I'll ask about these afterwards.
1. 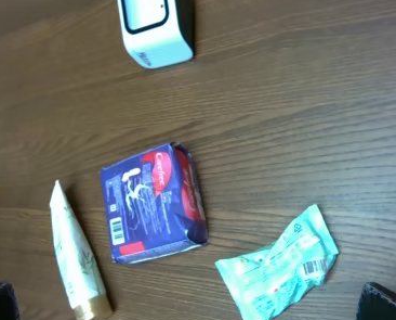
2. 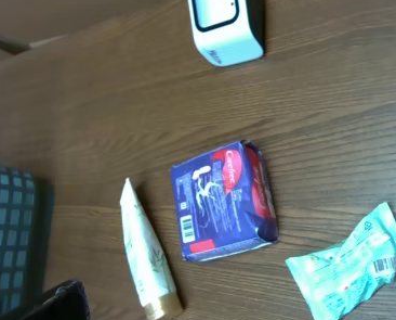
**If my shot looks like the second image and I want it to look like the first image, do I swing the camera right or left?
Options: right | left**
right

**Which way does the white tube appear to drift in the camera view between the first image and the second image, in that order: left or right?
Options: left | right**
right

